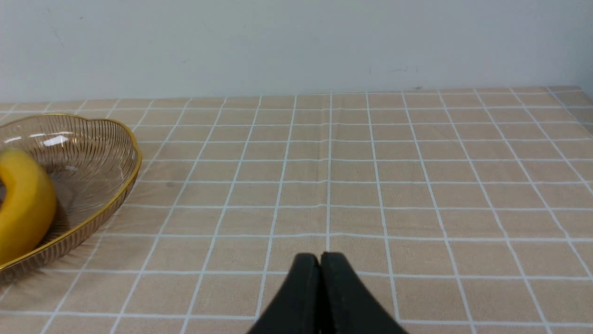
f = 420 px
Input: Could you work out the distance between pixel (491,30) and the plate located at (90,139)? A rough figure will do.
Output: 21 in
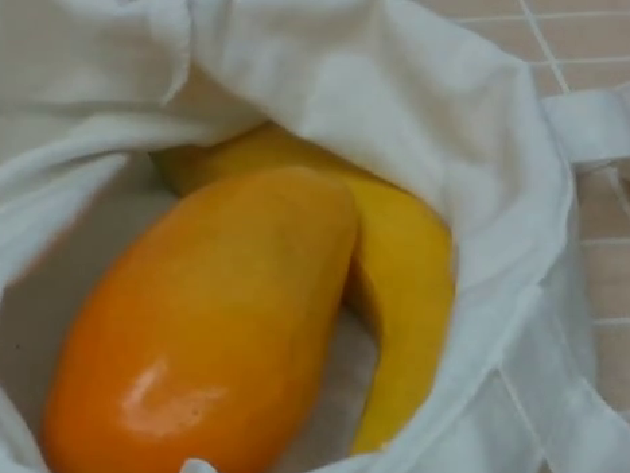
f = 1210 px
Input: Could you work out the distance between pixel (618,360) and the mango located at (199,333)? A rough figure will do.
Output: 5 in
